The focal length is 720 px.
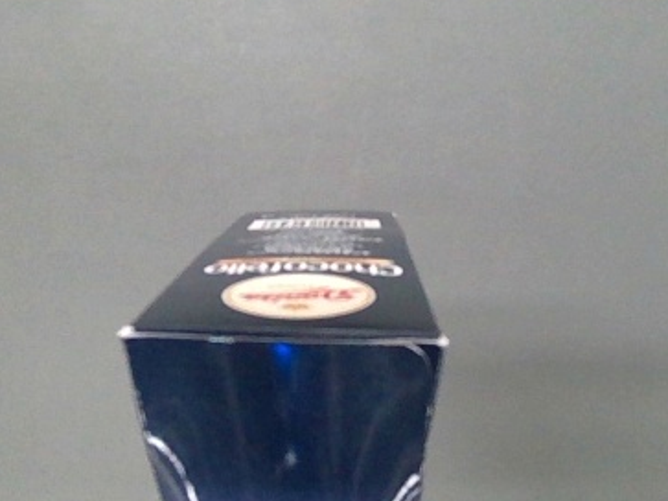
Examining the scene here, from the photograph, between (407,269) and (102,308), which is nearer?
(407,269)

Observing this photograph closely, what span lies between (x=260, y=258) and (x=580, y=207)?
414 mm

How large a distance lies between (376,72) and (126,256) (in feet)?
0.726

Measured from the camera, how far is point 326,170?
1.653ft

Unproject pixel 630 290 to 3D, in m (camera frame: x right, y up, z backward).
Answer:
(0.212, -0.029, -0.504)

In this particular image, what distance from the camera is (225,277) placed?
0.366ft

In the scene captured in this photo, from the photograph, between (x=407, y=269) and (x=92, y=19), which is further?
(x=92, y=19)

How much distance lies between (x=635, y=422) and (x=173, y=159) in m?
0.392

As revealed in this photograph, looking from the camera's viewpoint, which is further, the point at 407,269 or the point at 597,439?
the point at 597,439

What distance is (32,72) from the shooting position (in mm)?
514

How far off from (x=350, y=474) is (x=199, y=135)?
0.442m

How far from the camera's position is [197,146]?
512 mm

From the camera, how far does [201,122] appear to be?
509 millimetres

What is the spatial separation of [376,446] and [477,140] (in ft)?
1.384

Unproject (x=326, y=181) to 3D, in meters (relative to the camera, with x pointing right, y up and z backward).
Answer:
(-0.005, 0.047, -0.505)

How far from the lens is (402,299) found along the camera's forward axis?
103mm

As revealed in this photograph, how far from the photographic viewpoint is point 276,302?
0.326ft

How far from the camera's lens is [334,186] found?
0.505 metres

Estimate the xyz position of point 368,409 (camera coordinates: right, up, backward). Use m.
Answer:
(0.004, -0.020, -0.089)

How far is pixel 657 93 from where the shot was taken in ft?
1.566

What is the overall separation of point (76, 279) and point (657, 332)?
1.410 feet
